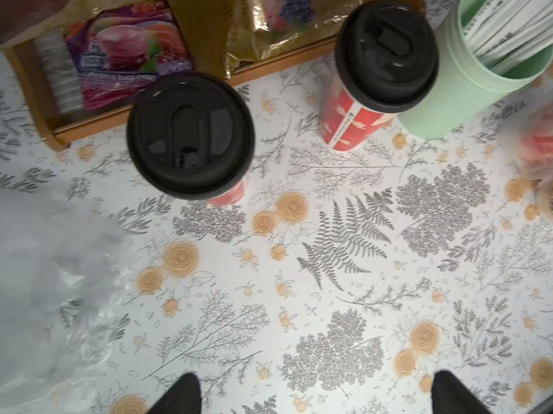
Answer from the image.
If the camera were level and pointing due north, would the black-lidded cup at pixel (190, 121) be toward the east or west?
A) west
B) east
=> A) west
Which side of centre, right or left, is the only one the black-lidded cup is present in?
A) left
B) right
=> A) left
